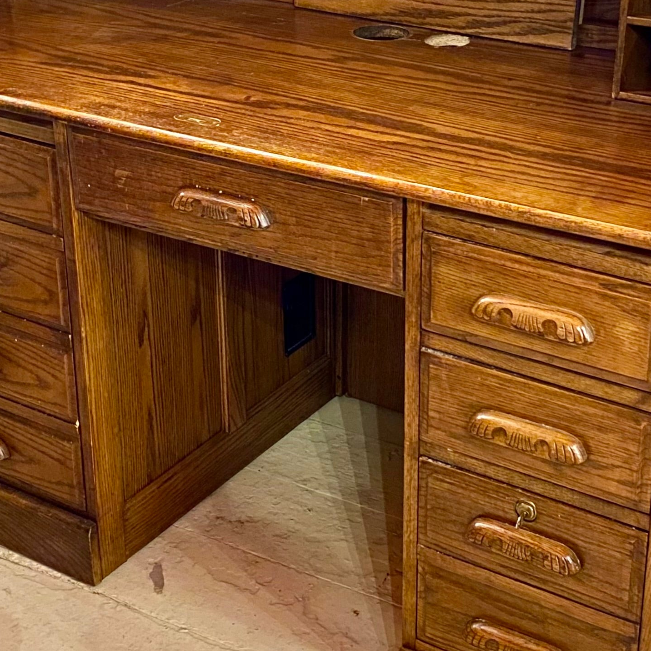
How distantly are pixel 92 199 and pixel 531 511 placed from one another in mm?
775

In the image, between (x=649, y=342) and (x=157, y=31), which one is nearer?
(x=649, y=342)

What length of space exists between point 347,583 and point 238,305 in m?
0.53

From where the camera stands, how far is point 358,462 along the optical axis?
8.86ft

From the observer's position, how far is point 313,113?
75.5 inches

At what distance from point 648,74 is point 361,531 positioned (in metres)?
0.98

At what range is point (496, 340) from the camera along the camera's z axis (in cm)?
176

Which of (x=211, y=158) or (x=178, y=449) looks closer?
(x=211, y=158)

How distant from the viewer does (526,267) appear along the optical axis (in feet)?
5.50

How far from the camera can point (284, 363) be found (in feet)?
8.99

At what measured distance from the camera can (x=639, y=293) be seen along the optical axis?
1612mm

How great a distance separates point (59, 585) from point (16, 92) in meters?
0.85

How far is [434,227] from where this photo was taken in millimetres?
1727

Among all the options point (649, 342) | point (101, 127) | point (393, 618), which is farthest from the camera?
point (393, 618)

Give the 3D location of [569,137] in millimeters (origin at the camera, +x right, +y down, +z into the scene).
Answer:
(322, -248, 1817)

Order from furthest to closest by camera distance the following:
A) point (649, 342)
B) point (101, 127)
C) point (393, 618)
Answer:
point (393, 618) > point (101, 127) > point (649, 342)

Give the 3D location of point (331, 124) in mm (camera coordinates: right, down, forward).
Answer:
(8, -273, 1876)

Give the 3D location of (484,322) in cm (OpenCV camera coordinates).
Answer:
(20, 0, 175)

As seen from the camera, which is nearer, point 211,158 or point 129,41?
point 211,158

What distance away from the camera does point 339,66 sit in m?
2.11

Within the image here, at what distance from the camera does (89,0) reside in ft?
8.14

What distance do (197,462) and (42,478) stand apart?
0.30 meters

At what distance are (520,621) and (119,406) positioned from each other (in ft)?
2.51
